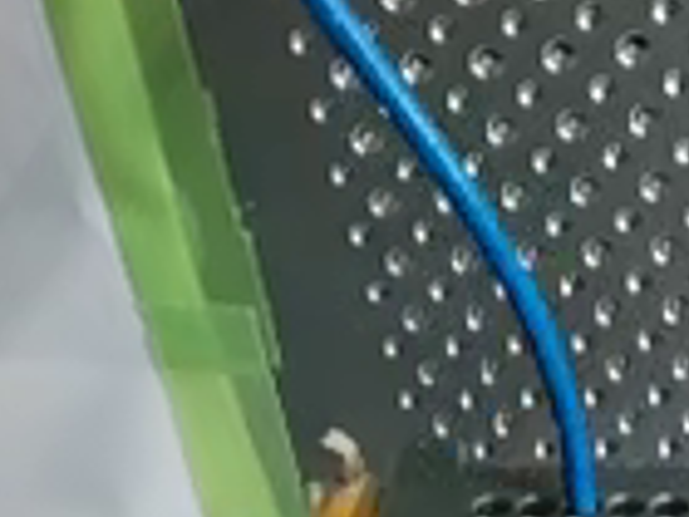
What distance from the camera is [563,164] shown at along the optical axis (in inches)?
15.84

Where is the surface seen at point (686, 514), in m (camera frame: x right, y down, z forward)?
(0.030, 0.023, 0.127)

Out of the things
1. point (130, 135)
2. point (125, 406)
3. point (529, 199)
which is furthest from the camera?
point (125, 406)

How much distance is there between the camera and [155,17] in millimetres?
420

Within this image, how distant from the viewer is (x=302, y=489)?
503 mm

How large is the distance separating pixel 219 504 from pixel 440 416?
9.6cm

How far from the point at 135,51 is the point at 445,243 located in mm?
100

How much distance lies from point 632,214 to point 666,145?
0.027 m

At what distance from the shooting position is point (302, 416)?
0.484 m

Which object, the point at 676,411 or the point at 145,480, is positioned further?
the point at 145,480

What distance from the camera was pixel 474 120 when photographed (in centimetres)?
40.4

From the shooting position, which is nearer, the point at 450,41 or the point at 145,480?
the point at 450,41

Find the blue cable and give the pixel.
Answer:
[415, 130]

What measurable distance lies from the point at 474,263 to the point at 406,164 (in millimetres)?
37

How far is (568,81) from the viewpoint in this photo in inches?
15.27

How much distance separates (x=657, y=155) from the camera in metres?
0.391

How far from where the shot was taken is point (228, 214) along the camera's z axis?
0.449 meters

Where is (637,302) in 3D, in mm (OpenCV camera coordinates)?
(83, 12, 418)
